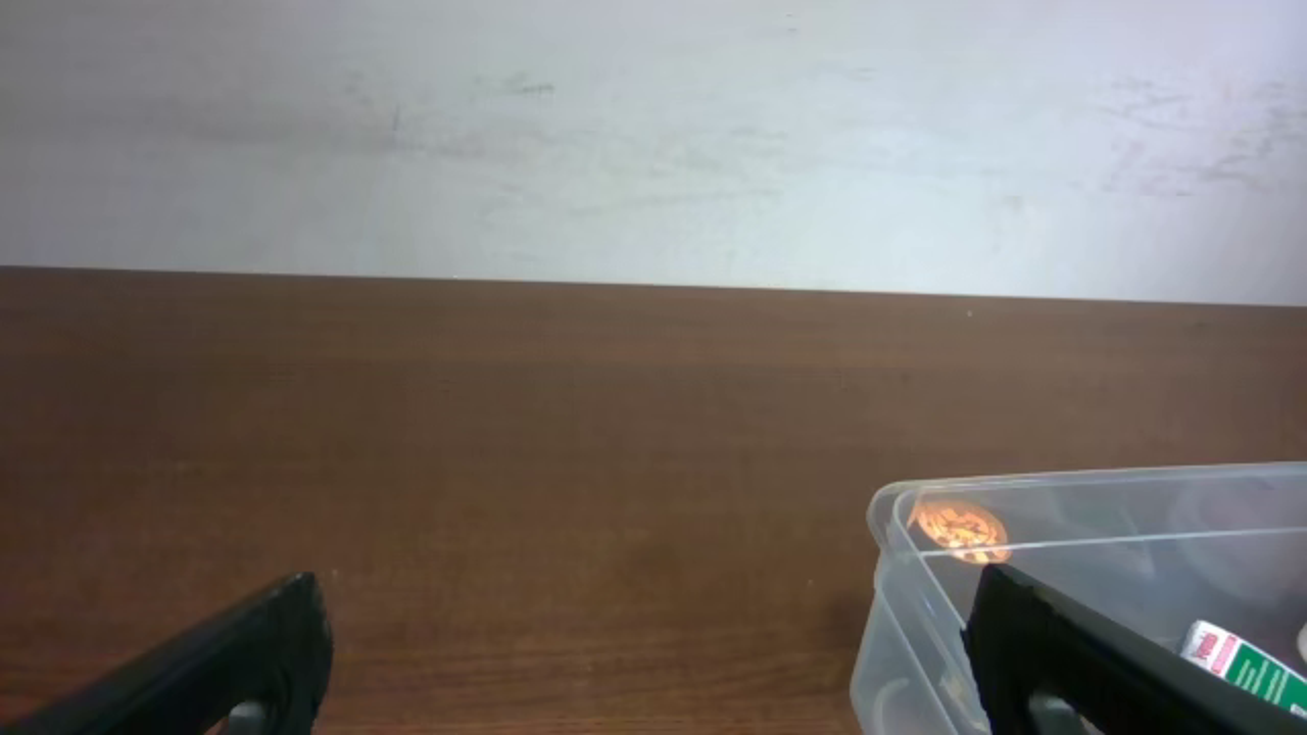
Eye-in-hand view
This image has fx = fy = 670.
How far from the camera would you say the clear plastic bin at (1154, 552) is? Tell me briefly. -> That's 28 cm.
